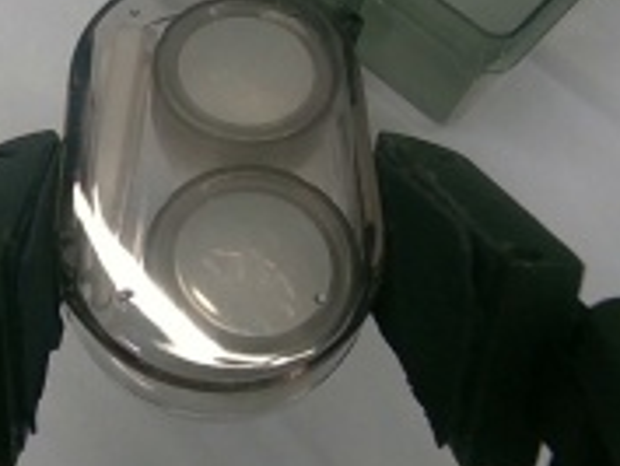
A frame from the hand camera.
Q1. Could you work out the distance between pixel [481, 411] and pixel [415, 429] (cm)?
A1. 8.1 cm

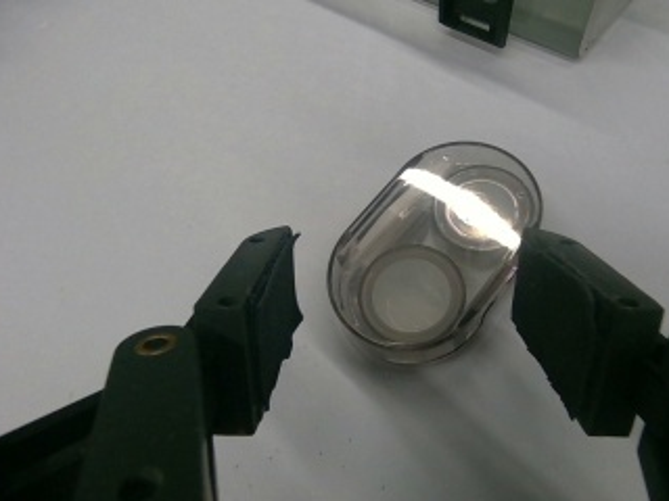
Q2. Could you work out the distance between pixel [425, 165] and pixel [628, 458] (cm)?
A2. 8.3 cm

